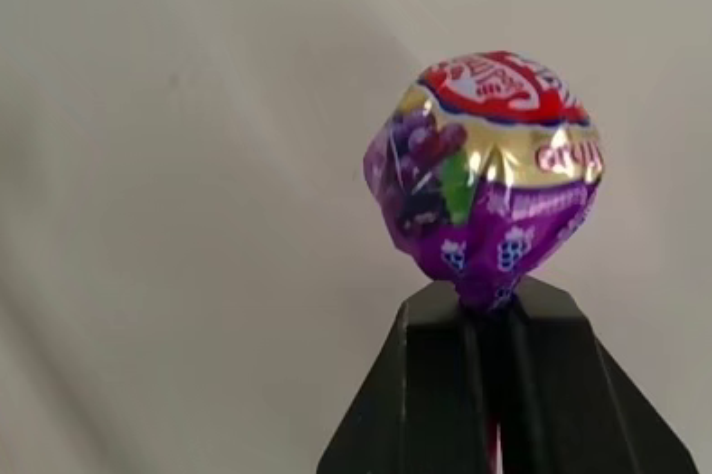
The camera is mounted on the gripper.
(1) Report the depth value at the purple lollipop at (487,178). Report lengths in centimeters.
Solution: around 7.7 centimeters
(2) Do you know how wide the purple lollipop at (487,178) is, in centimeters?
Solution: around 2.8 centimeters
